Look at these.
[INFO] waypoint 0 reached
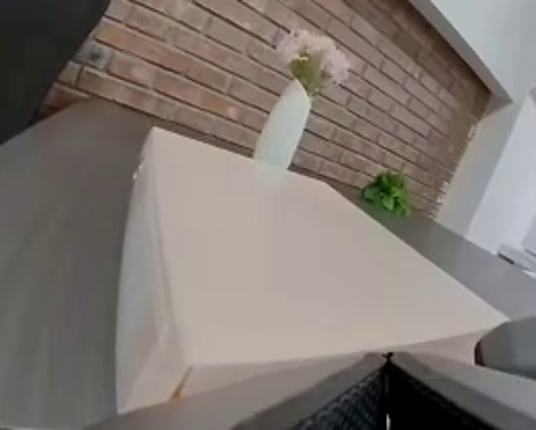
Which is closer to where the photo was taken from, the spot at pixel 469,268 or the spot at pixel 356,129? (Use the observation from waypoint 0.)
the spot at pixel 469,268
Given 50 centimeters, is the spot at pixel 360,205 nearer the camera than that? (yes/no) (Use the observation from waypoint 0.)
no
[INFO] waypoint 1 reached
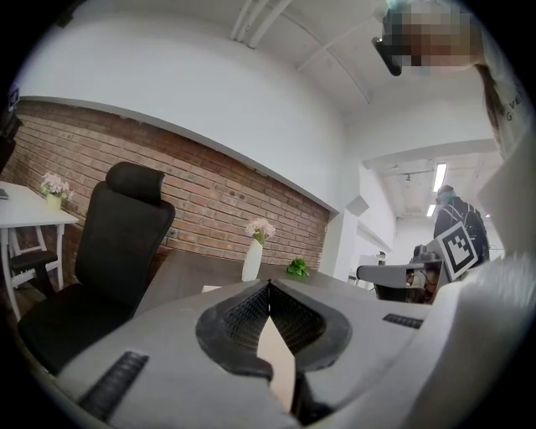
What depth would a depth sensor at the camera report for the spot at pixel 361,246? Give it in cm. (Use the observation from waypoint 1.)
204 centimeters
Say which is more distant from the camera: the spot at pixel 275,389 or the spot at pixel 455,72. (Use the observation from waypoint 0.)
the spot at pixel 455,72
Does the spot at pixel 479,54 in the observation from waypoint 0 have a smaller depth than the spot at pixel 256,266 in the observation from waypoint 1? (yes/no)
no
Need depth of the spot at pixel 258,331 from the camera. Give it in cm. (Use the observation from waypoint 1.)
8 centimeters
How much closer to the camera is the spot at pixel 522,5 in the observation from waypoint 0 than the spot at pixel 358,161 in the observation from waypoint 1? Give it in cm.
43 centimeters
